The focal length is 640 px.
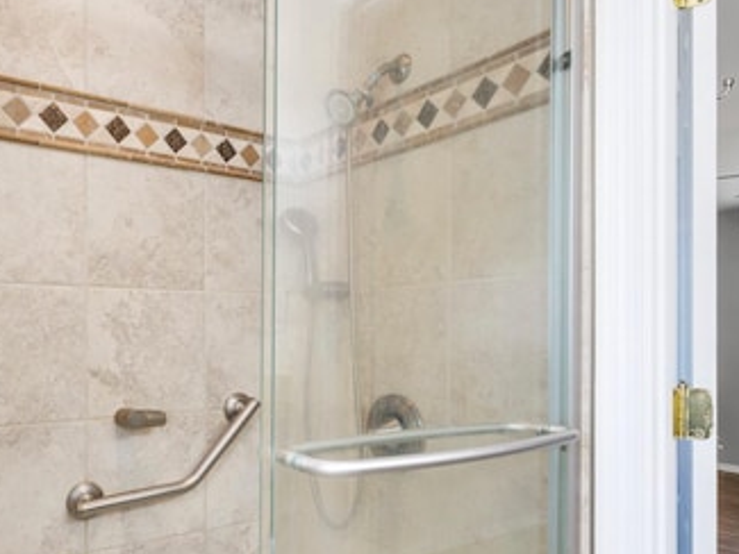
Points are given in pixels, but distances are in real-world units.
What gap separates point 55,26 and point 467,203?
1108 millimetres

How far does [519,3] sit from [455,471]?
0.86 m

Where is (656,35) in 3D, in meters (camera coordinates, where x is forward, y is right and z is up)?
(1.23, 0.48, 0.41)

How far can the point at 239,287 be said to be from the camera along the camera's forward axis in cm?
184

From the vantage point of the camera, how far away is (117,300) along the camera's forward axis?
5.19 feet

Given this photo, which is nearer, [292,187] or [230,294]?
[292,187]

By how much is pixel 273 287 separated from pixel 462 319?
43cm

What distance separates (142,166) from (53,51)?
1.11 feet

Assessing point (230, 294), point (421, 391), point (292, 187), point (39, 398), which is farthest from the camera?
point (230, 294)

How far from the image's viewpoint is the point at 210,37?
6.06 ft

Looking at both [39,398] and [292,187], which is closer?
[292,187]

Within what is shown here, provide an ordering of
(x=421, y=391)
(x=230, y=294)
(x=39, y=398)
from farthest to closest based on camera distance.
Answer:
(x=230, y=294) → (x=39, y=398) → (x=421, y=391)

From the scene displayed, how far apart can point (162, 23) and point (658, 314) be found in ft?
4.61

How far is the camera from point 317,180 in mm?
945

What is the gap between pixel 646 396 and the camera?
119 cm

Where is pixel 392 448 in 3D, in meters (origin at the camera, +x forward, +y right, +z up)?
(1.03, 0.03, -0.28)

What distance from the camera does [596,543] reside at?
120 centimetres

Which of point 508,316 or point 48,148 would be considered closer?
point 508,316

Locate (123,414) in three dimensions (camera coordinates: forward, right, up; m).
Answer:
(1.54, -0.63, -0.35)

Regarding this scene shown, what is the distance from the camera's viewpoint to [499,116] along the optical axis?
4.13ft

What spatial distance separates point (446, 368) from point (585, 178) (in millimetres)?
447

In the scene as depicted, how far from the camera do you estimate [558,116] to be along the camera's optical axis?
129cm

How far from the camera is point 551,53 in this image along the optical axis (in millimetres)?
1305
